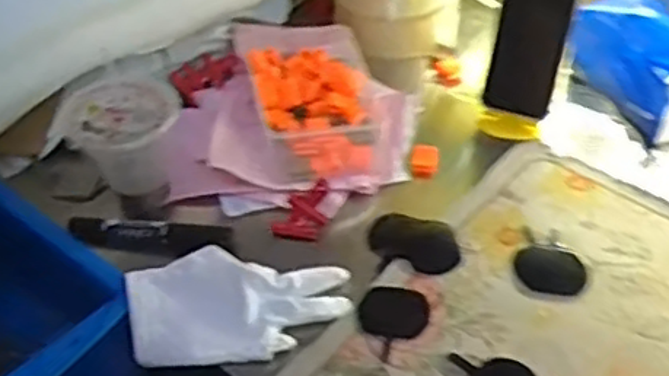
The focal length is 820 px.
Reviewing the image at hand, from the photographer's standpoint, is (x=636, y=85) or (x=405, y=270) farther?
(x=636, y=85)

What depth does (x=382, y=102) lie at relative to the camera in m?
0.807

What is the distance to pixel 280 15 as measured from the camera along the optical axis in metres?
0.897

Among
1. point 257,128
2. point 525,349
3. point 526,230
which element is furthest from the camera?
point 257,128

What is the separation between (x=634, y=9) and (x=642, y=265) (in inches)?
10.51

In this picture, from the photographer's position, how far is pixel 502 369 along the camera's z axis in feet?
1.942

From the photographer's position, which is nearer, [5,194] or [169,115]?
[169,115]

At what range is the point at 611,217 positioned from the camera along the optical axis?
28.11 inches

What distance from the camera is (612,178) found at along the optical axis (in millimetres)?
744

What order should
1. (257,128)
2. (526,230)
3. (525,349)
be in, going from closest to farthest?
(525,349)
(526,230)
(257,128)

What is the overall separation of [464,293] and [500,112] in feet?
0.741

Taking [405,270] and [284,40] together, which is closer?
[405,270]

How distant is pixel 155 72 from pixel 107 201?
139mm

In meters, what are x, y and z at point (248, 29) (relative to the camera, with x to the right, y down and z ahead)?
(-0.089, -0.163, 0.863)

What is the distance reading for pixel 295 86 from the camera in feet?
2.604

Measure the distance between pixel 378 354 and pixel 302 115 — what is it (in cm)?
26.5

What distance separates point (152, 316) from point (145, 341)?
0.090 feet

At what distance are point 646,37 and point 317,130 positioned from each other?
337 mm

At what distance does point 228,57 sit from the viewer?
0.857 meters

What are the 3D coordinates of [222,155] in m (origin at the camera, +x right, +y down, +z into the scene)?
(-0.101, -0.029, 0.744)

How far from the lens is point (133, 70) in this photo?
76.1 cm

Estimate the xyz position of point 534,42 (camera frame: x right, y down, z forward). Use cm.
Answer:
(19.0, -13.7, 77.6)

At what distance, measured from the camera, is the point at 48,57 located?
690 millimetres
